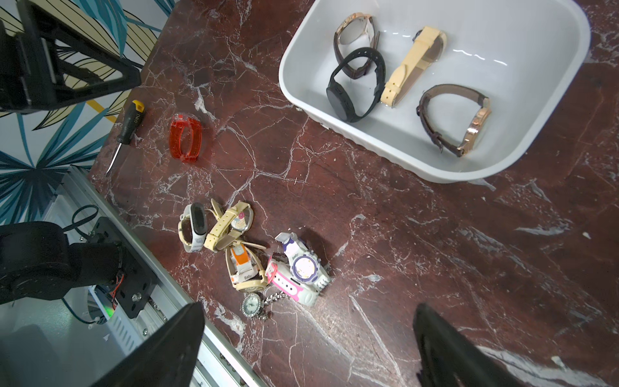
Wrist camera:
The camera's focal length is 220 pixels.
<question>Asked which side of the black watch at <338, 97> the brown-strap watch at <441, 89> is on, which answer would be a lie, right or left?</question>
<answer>Left</answer>
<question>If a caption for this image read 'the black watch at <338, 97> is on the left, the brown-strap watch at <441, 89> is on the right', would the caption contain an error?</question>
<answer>No</answer>
